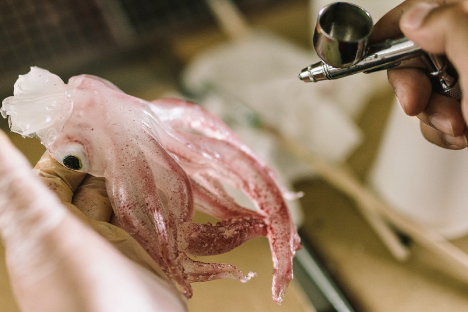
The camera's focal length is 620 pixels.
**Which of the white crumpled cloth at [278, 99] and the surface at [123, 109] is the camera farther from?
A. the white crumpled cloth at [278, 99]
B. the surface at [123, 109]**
A. the white crumpled cloth at [278, 99]

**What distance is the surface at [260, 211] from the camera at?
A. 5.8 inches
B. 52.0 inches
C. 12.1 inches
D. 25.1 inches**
C. 12.1 inches

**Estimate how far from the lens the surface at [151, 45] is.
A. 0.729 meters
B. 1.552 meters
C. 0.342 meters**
A. 0.729 meters

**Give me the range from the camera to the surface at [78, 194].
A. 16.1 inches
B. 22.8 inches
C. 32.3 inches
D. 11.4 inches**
D. 11.4 inches

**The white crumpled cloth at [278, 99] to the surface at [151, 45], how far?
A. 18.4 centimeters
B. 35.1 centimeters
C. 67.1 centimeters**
A. 18.4 centimeters

